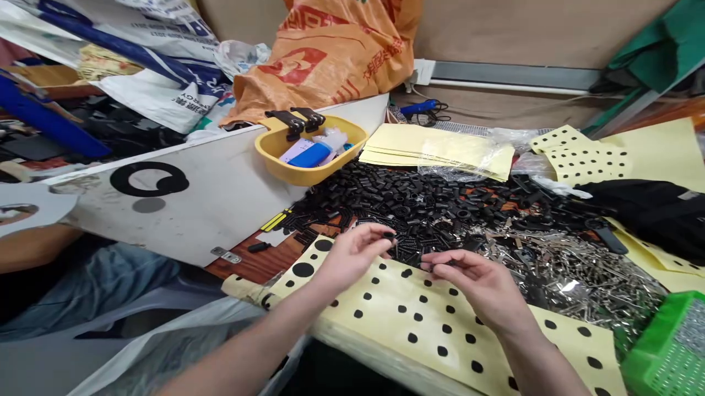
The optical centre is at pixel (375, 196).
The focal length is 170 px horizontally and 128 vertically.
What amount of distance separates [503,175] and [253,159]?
63.1cm

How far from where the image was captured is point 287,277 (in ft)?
0.990

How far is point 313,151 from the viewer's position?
281 millimetres

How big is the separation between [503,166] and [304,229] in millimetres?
594

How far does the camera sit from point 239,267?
0.326 m

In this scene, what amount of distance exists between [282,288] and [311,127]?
396mm

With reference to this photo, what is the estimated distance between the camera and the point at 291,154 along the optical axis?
0.998ft

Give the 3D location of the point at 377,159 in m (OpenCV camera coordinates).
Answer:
(0.007, -0.169, 0.605)

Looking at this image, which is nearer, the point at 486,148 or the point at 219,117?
the point at 486,148

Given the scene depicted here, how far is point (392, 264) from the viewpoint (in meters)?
0.320

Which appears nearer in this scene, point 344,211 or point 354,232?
point 354,232

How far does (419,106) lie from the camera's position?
70.0 centimetres

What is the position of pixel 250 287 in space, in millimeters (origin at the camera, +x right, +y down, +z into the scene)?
(-205, 199, 287)

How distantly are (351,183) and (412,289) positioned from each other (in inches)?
14.37

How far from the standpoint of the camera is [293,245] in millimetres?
364

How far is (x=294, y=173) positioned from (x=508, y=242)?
458 mm

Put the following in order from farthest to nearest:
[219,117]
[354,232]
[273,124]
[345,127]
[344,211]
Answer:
[219,117], [344,211], [345,127], [273,124], [354,232]

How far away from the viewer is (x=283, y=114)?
30.3 cm

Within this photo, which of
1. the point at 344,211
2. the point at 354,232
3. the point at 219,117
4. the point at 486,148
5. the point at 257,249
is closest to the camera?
the point at 354,232

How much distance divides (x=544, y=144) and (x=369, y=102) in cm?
62.5

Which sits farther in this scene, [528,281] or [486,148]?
[486,148]

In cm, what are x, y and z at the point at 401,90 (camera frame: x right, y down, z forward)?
(11.9, -62.3, 77.4)

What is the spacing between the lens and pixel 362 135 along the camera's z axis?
40.1 cm
